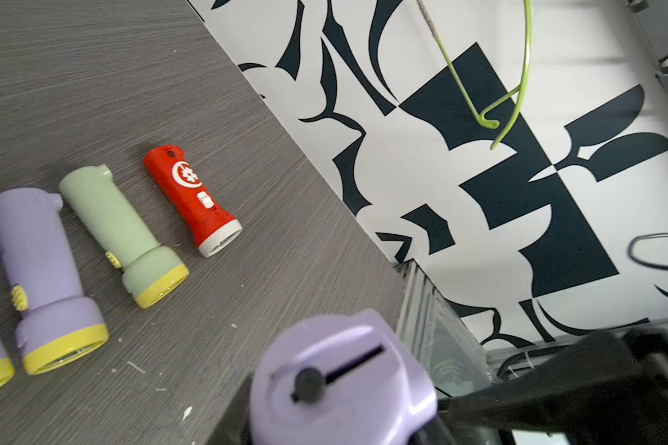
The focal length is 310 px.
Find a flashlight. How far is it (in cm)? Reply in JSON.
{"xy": [153, 268], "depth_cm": 26.0}
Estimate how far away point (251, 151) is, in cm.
46.7
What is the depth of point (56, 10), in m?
0.34
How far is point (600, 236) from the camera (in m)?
0.50
